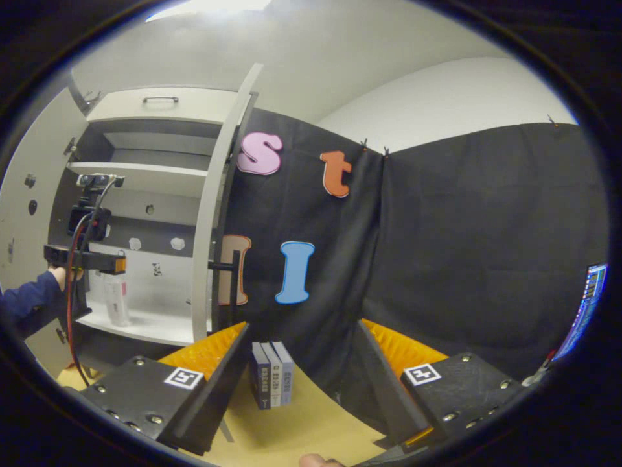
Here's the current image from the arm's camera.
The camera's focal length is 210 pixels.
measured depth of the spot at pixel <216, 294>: 38.7 cm
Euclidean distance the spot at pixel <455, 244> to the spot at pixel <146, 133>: 111.5 cm
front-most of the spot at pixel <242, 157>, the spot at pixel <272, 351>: The spot at pixel <272, 351>
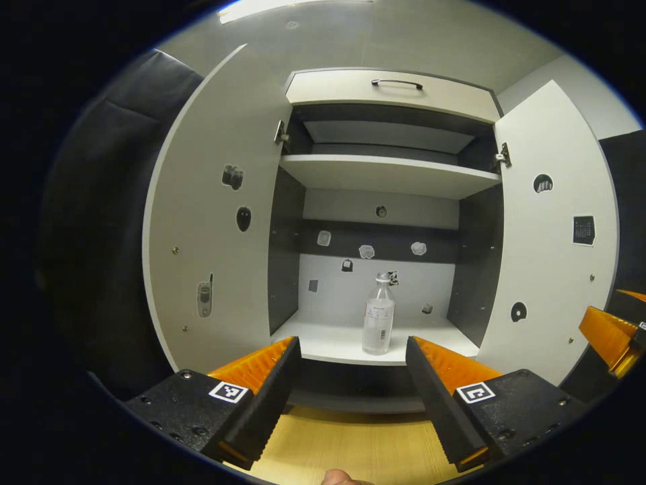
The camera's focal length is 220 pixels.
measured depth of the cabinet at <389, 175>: 44.2 cm
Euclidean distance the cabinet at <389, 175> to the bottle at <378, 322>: 35.3 cm
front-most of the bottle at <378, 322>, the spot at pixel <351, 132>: The bottle at <378, 322>
